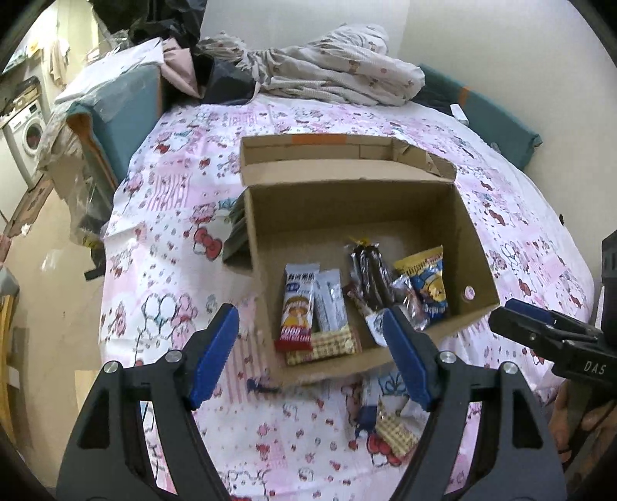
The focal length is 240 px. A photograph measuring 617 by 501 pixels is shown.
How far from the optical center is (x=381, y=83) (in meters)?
0.817

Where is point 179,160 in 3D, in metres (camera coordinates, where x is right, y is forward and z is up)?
(-0.277, 0.425, 0.183)

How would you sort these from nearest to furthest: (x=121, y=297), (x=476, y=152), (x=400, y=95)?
1. (x=121, y=297)
2. (x=476, y=152)
3. (x=400, y=95)

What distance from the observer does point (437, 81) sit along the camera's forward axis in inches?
38.92

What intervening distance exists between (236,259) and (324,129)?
470mm

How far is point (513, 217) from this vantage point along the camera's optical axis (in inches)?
19.05

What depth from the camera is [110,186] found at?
34.9 centimetres

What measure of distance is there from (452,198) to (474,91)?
112.3 cm

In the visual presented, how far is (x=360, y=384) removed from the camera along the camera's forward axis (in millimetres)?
246

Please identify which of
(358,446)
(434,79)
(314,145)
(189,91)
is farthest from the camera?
(434,79)

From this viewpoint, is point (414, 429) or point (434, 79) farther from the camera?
point (434, 79)

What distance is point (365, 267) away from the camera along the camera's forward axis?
30.1 cm

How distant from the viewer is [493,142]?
32.31 inches

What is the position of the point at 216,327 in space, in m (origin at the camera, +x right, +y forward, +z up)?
(-0.040, 0.093, -0.035)

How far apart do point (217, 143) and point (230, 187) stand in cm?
15.6

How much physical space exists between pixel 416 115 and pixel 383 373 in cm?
106.1

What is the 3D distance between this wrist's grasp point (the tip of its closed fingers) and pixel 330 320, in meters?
0.151

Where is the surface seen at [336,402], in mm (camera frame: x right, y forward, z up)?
(31, 229, -178)

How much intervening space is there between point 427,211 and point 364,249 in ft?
0.440

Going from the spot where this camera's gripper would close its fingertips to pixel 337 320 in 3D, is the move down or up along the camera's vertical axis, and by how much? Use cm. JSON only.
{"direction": "down", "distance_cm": 5.2}

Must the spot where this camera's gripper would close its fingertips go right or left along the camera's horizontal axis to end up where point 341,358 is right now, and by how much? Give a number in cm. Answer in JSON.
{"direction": "right", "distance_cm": 3.4}

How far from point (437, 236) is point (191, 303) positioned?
1.221 feet

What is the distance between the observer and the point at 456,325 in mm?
229

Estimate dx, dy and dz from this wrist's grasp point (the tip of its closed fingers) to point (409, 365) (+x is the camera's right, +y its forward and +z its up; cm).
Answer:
(3.9, -5.3, -1.1)

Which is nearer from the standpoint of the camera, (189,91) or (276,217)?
(276,217)

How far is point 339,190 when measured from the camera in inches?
10.21

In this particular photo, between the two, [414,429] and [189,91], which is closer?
[414,429]
